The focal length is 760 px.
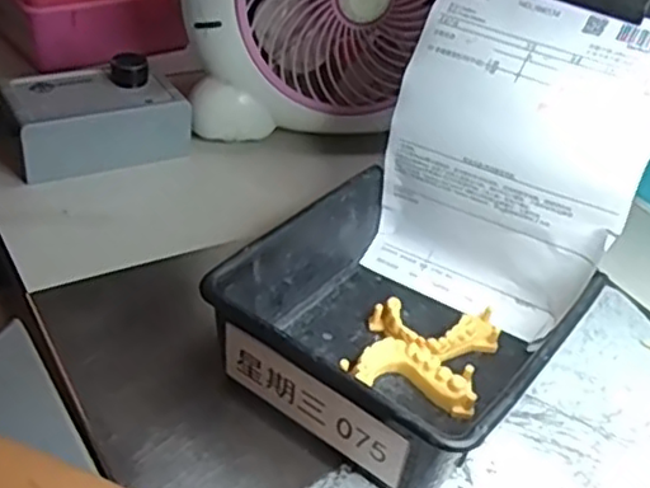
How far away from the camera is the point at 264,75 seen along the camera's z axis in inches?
24.36

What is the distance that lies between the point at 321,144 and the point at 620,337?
29.2 cm

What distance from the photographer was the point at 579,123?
430 millimetres

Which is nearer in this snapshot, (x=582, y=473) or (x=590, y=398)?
(x=582, y=473)

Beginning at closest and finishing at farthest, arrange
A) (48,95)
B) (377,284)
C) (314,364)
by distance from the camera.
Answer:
(314,364) < (377,284) < (48,95)

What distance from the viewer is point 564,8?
44.6cm

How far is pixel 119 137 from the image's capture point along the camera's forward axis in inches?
23.22

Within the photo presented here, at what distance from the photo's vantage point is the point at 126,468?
0.37 m

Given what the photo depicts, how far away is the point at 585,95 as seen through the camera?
431mm

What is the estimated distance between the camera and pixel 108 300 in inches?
18.99

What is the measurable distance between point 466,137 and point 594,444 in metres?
0.19

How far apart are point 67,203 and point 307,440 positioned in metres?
0.28

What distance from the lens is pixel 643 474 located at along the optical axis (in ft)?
1.36

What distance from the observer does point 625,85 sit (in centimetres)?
42.5

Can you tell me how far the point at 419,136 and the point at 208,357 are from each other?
0.19 metres

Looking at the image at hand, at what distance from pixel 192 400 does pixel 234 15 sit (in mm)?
311

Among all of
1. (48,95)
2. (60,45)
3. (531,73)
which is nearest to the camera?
(531,73)

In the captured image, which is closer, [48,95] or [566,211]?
[566,211]

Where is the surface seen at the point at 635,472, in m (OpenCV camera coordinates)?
(0.168, 0.124, 0.417)

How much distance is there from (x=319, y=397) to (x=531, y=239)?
175mm

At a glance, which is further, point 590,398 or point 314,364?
point 590,398

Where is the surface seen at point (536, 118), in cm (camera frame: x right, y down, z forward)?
(11.9, -7.0, 44.0)

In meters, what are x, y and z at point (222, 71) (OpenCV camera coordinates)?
(-0.081, -0.136, 0.608)
